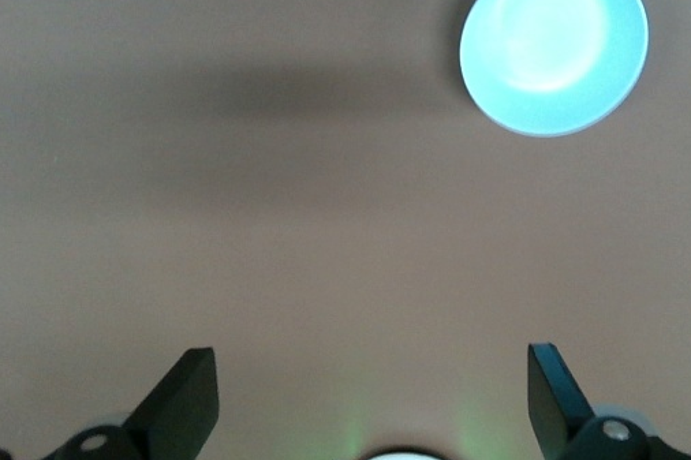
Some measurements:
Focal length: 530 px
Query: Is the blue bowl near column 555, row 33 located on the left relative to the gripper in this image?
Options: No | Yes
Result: No
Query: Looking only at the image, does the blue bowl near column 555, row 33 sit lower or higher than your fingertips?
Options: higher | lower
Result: higher
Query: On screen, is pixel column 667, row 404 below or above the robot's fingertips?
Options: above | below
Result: below
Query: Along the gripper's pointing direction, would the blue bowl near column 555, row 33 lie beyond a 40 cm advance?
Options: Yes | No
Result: No
